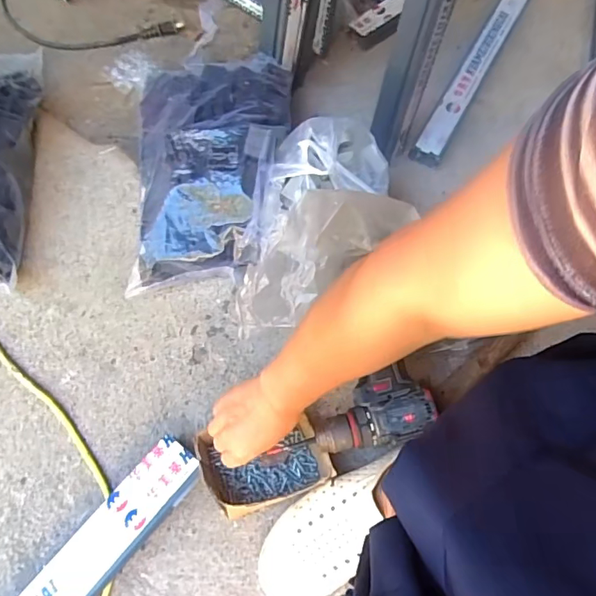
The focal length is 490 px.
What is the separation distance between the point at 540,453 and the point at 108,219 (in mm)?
677

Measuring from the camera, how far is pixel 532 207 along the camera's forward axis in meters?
0.209

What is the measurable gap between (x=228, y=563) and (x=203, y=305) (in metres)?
0.329

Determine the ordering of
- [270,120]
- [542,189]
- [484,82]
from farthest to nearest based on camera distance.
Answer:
[484,82]
[270,120]
[542,189]

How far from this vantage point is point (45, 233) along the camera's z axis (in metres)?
0.750

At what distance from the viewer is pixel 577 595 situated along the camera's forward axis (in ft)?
0.566

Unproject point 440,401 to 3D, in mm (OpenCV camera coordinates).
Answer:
(176, 128, 592)

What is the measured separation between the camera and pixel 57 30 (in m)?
0.939

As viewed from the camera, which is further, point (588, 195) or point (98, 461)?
point (98, 461)

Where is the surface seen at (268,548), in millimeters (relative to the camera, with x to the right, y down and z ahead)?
(-33, 282, 534)

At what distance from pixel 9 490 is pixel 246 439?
32.9 cm

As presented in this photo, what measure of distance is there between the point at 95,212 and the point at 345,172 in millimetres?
389

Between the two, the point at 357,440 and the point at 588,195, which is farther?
the point at 357,440

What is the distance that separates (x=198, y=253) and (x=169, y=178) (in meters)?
0.105

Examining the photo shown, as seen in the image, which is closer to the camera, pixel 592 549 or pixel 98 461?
pixel 592 549

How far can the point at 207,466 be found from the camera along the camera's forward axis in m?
0.551

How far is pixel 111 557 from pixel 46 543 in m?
0.101

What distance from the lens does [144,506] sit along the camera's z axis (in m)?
0.543

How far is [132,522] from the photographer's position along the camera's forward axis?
1.763ft

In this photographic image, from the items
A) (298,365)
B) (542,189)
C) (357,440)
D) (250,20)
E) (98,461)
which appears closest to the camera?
(542,189)

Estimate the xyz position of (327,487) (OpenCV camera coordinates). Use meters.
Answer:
(0.033, 0.213, 0.535)

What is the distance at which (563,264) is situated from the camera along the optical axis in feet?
0.685

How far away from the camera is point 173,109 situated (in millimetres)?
710
